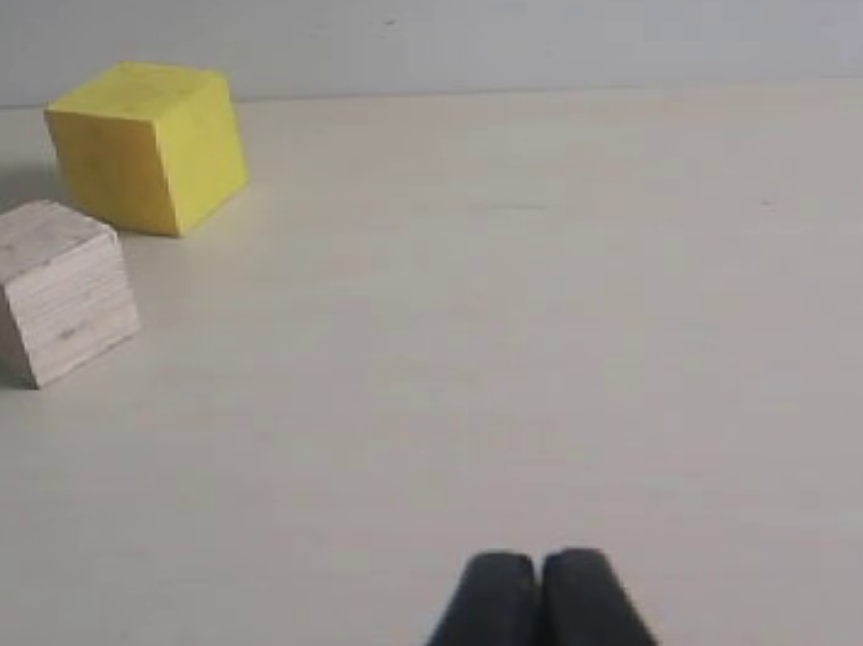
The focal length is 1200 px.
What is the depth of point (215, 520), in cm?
40.4
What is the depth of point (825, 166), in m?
0.59
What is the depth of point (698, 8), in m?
0.66
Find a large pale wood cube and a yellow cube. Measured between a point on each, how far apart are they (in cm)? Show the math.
Large pale wood cube: at (35, 281), depth ≈ 45.6 cm
Yellow cube: at (149, 152), depth ≈ 54.7 cm
Difference across the image ≈ 6.2 cm
Depth difference = 54.7 − 45.6 = 9.1 cm
Straight-line distance = √(difference across the image² + depth difference²) = √(6.2² + 9.1²) = 11.0 cm
